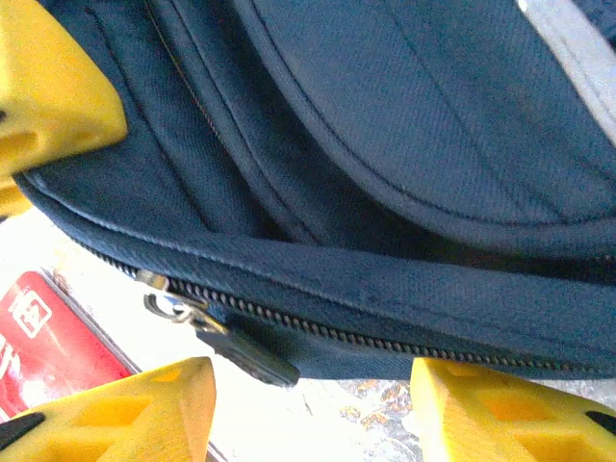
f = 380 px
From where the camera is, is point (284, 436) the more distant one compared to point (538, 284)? yes
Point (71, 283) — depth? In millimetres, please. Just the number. 213
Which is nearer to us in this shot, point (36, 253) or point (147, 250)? point (147, 250)
